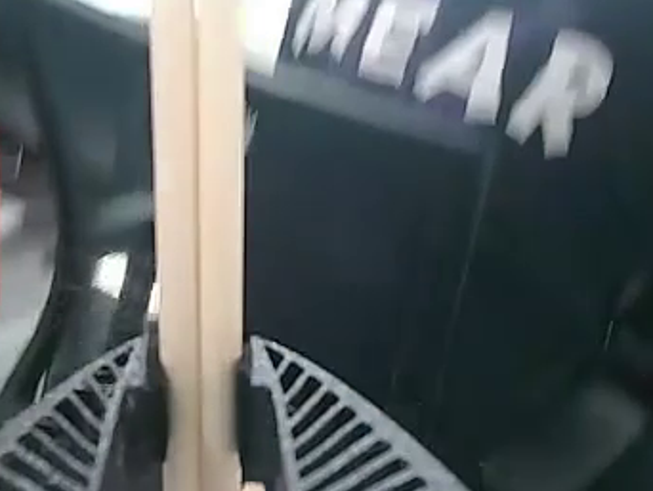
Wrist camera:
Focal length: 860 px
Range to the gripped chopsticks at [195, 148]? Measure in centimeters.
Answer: About 11.5 centimeters
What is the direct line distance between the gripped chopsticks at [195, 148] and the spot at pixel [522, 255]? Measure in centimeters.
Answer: About 44.4 centimeters
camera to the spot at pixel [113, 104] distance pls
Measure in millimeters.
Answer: About 584 millimeters
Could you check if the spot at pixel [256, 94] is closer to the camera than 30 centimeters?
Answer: No
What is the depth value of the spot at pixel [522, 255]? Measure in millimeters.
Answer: About 537 millimeters
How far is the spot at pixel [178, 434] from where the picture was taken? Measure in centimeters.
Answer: About 12.7 centimeters
